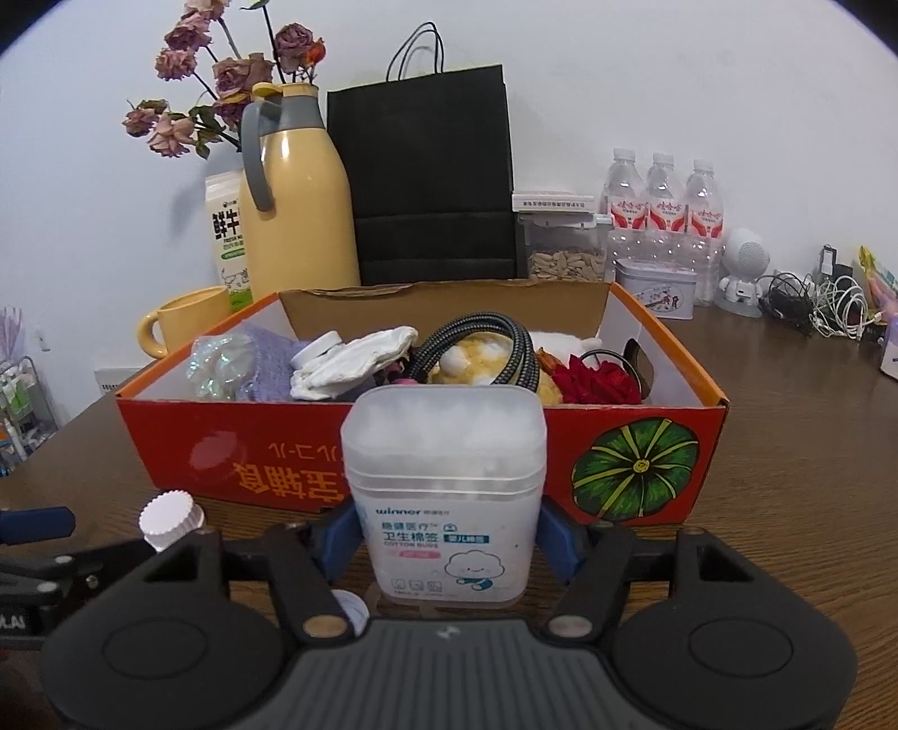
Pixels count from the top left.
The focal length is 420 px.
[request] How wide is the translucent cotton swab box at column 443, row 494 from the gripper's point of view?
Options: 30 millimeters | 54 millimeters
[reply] 54 millimeters
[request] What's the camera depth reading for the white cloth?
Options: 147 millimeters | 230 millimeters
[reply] 230 millimeters
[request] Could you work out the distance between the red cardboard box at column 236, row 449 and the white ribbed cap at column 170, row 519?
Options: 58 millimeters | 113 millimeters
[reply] 58 millimeters
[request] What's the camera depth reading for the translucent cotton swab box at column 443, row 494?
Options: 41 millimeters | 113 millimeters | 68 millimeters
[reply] 113 millimeters
